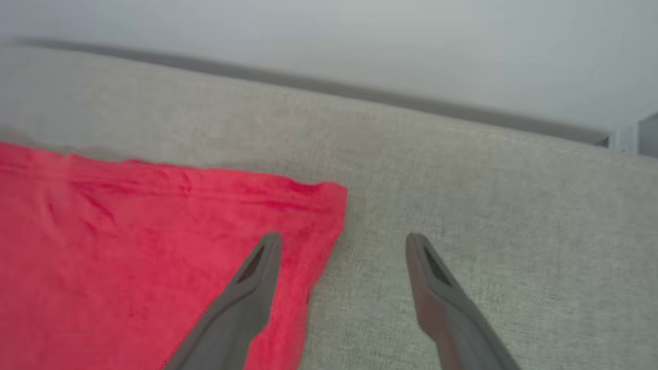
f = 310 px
The bottom hem @ (x=308, y=196) lies at roughly 191 mm from the camera.
The distance from the camera to pixel (x=229, y=183) is 198 mm.
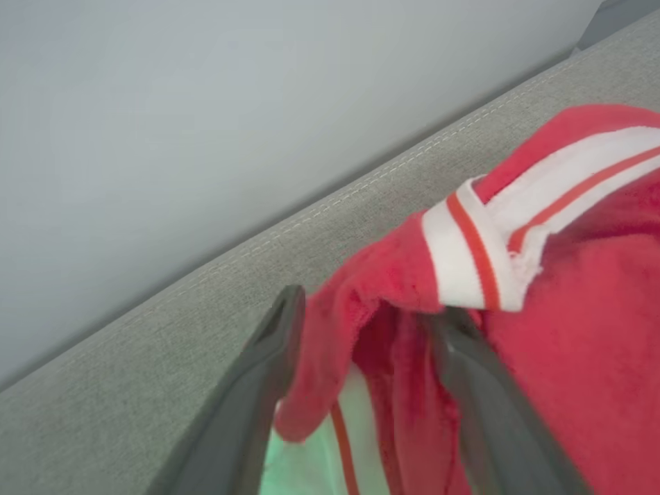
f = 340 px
Pixel (x=55, y=475) lies at roughly 148 mm from the camera.
The distance from the camera to pixel (x=149, y=448) is 147 mm.
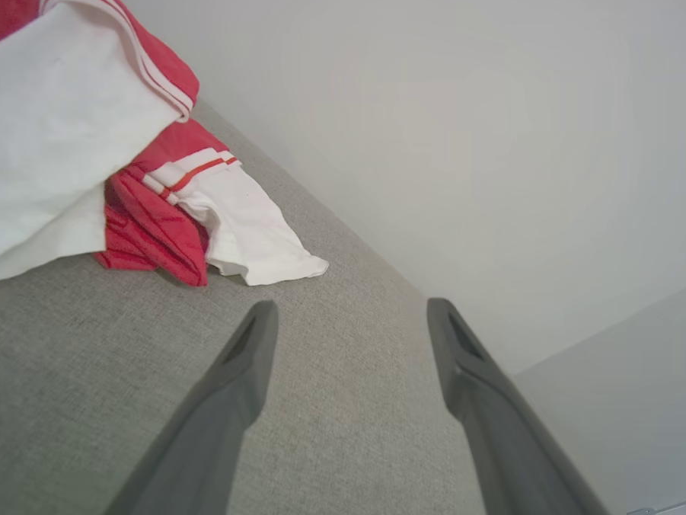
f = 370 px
The garment @ (x=23, y=138) lies at roughly 134 mm from the camera.
The distance from the camera to pixel (x=234, y=357) is 82 mm.
